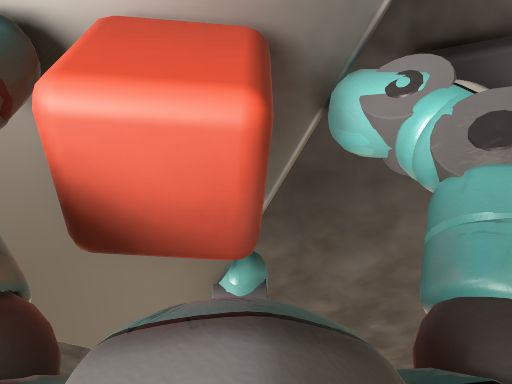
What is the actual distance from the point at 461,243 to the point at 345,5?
6.1 centimetres

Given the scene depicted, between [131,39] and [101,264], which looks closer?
[131,39]

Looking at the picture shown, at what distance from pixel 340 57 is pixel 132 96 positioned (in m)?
0.058

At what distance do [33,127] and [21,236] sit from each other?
48mm

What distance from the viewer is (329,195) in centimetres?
32.4

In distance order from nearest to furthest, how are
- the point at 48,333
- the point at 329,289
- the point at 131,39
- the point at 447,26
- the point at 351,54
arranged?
the point at 48,333 → the point at 131,39 → the point at 351,54 → the point at 447,26 → the point at 329,289

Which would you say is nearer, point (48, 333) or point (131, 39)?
point (48, 333)

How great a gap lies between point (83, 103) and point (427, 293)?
0.210 feet

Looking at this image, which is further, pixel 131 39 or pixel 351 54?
pixel 351 54

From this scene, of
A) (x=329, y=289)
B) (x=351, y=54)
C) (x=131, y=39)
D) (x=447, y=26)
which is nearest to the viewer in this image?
(x=131, y=39)

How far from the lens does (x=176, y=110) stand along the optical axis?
6.7 cm

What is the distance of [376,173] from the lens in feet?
1.003

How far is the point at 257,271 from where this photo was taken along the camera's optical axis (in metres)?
0.161

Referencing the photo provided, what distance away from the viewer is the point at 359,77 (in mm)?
101

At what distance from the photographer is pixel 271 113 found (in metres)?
0.073

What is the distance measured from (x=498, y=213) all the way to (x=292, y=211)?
0.902 feet

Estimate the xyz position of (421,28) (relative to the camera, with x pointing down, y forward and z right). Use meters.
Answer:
(-0.090, 0.226, 0.091)

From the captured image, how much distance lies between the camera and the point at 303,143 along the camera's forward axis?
120 millimetres

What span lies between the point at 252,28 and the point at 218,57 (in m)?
0.026

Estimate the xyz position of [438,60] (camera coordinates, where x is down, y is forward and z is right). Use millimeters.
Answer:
(-30, 93, 41)

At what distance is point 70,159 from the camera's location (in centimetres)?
7.3

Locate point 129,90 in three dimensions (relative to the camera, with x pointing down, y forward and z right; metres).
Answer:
(-0.017, 0.067, -0.021)

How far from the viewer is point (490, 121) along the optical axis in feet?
0.245
